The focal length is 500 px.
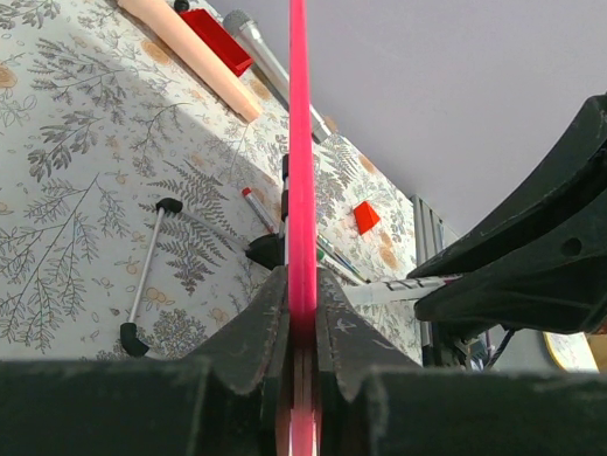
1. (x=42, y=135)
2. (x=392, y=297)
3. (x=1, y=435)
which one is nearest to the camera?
(x=1, y=435)

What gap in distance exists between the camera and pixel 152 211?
0.431 meters

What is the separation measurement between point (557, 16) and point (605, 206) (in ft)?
2.324

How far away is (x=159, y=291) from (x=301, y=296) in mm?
293

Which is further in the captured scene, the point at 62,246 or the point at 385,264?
the point at 385,264

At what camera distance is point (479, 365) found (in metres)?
0.711

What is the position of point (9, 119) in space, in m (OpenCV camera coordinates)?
(-0.222, -0.082, 0.377)

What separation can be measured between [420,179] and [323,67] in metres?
0.277

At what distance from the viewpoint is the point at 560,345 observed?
100.6 cm

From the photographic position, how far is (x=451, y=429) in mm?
32

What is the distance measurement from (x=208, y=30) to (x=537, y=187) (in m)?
0.548

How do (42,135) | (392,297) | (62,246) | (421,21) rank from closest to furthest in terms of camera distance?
(392,297)
(62,246)
(42,135)
(421,21)

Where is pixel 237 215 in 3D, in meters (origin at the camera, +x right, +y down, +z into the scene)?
(-0.067, -0.013, 0.515)

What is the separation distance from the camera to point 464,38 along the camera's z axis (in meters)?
0.792

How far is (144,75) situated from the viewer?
540mm

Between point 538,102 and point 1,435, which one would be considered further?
point 538,102

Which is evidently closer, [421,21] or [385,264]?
[385,264]

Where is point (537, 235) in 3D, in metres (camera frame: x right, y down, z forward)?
(0.107, 0.003, 0.227)

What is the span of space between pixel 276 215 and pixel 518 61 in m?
0.514

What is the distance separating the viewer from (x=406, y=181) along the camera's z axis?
0.950 meters

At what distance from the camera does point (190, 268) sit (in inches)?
16.68

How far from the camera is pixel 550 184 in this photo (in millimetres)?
212

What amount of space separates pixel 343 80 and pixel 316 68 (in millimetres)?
50
